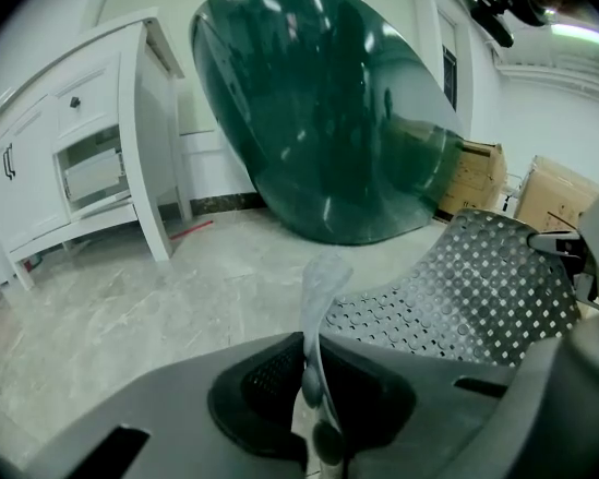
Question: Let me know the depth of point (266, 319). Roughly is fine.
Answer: 28 centimeters

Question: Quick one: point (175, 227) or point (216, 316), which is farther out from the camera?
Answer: Point (175, 227)

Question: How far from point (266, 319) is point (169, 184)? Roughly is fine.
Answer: 70 centimeters

